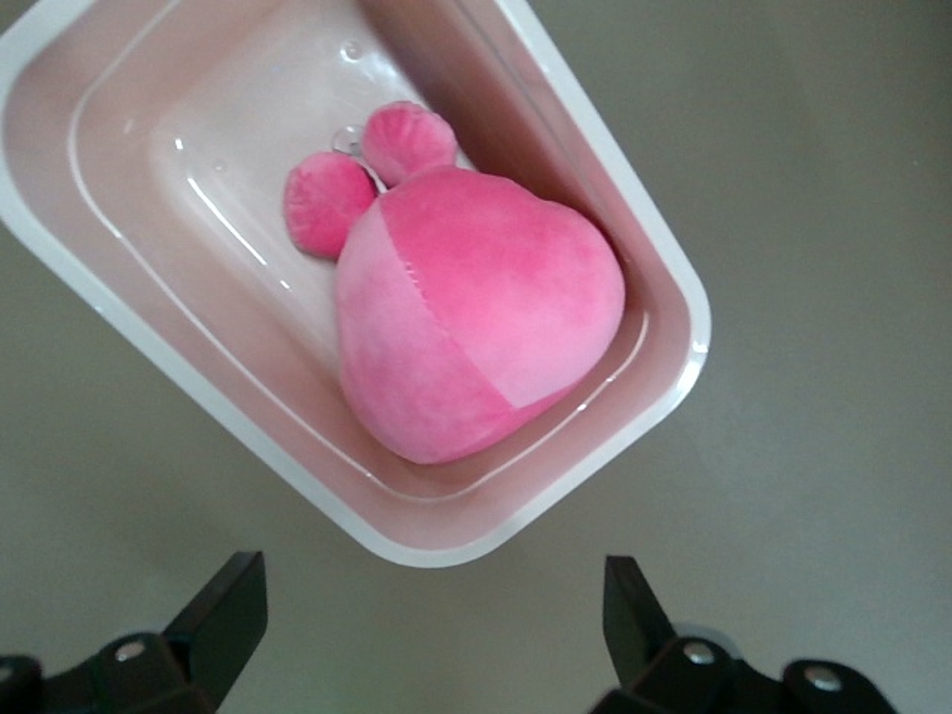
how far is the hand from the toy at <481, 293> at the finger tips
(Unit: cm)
16.1
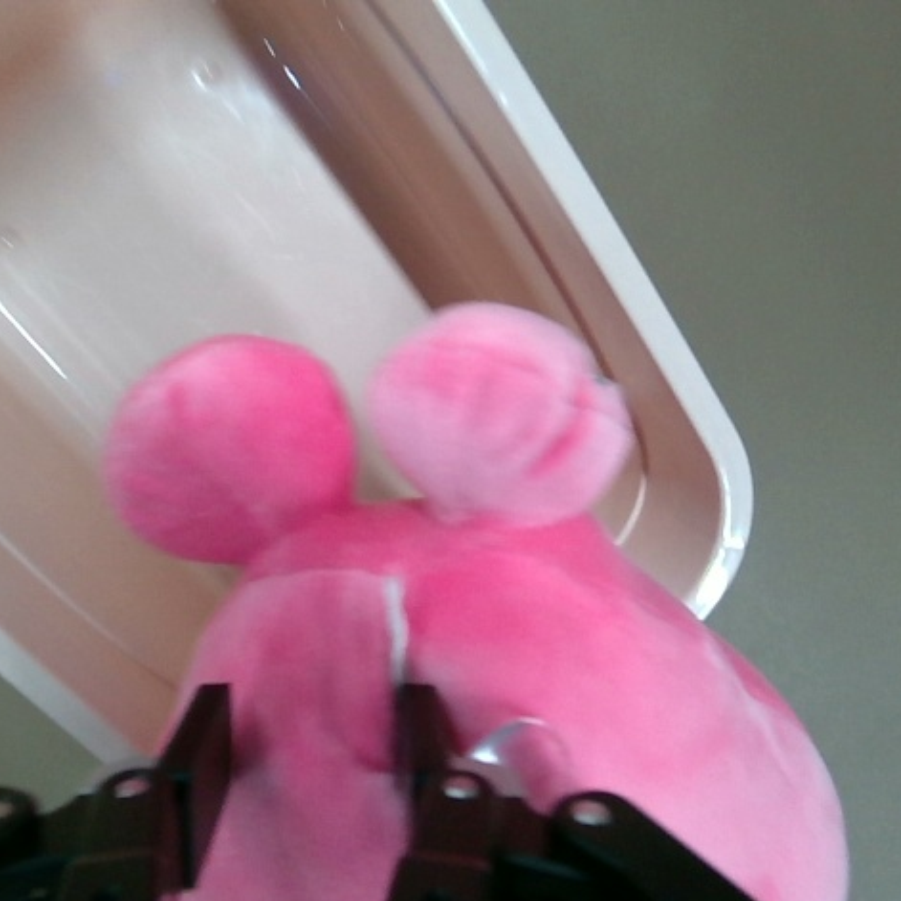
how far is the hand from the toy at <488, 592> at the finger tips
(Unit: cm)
4.8
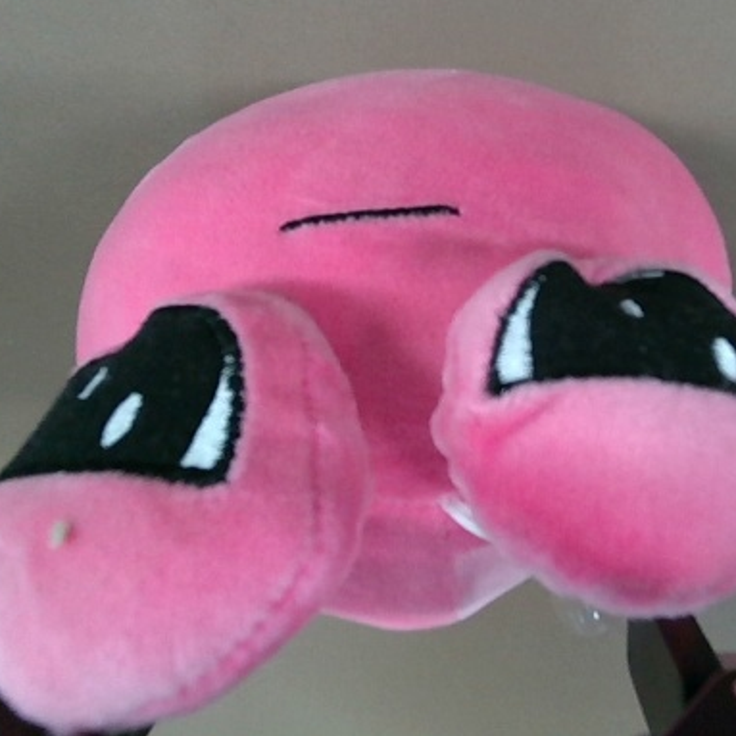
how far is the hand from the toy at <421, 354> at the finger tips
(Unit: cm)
5.0
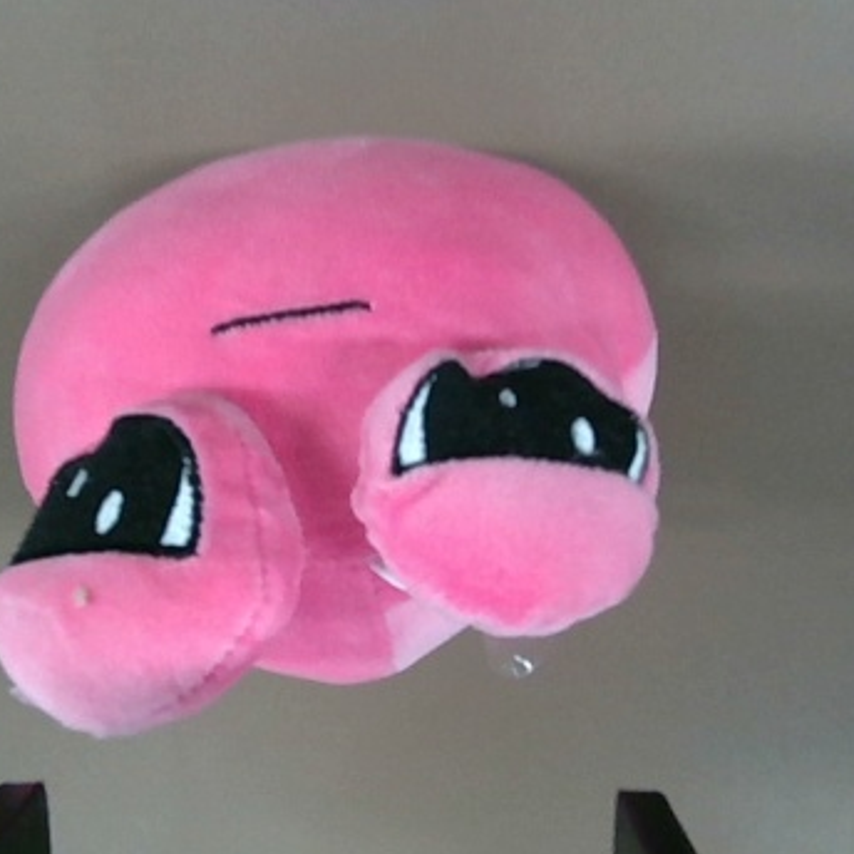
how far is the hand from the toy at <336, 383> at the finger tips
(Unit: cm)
8.3
